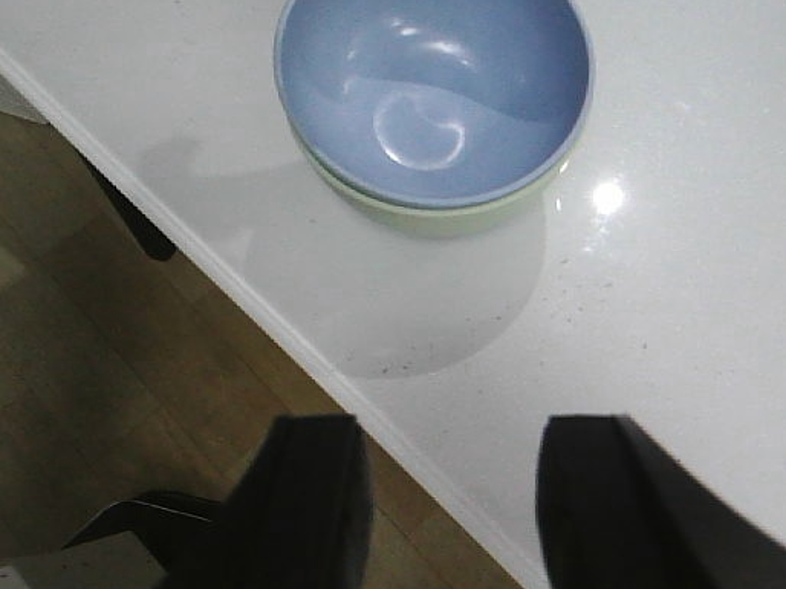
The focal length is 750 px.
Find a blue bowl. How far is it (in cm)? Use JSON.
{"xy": [431, 54], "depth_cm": 38.0}
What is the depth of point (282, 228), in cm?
37.1
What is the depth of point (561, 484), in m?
0.094
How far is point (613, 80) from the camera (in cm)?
41.1
